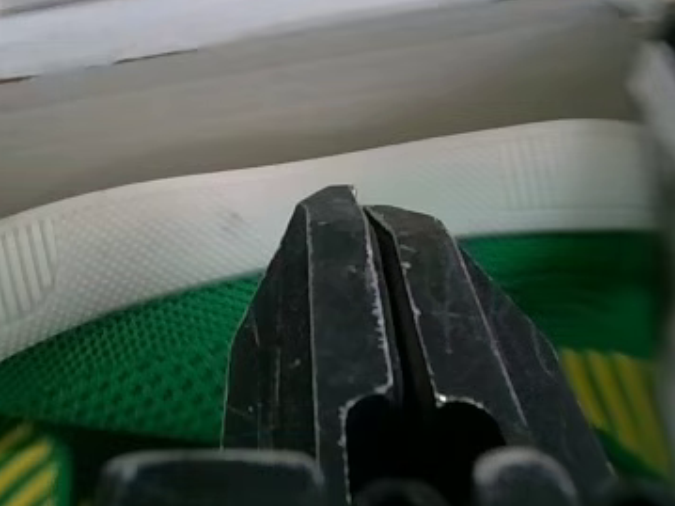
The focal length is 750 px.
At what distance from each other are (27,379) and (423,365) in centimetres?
7.6

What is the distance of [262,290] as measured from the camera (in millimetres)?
77

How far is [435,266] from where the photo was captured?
0.076m

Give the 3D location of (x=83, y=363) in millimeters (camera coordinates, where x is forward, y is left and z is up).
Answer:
(116, 40, -17)

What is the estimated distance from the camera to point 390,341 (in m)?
0.067

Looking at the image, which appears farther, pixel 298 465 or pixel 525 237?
pixel 525 237

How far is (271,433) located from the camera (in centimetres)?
6.2

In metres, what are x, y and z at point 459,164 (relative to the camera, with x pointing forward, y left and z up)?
(0.127, -0.021, 0.015)

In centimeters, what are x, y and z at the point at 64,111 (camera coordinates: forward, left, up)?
(12.7, 4.8, 2.5)

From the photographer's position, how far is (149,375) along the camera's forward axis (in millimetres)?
114

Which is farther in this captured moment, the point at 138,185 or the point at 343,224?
the point at 138,185

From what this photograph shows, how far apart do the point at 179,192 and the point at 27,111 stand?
1.28 inches

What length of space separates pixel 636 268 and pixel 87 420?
9.5 cm

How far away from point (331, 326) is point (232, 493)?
1.7 centimetres

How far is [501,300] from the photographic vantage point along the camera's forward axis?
7.4cm

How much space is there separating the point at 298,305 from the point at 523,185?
2.68 inches

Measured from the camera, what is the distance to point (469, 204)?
0.126 meters

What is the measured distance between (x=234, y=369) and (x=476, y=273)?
2.6 cm

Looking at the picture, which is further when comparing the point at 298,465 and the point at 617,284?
the point at 617,284

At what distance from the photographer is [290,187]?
125 mm

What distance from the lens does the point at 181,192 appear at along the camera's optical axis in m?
0.120
